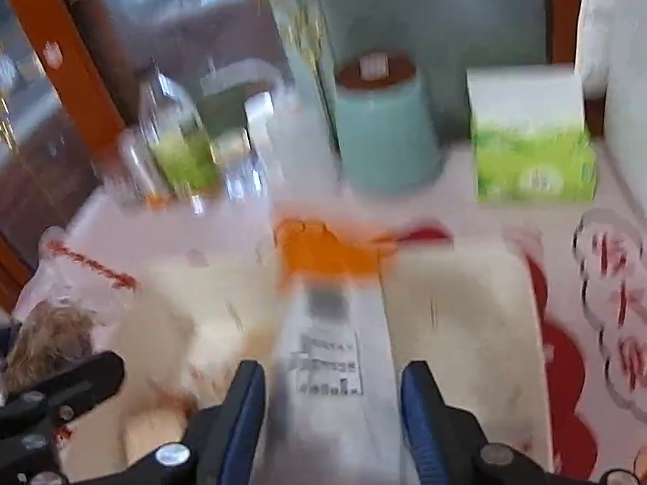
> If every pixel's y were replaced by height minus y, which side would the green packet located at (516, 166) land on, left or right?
right
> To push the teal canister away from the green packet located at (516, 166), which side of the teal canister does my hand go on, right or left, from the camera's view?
right
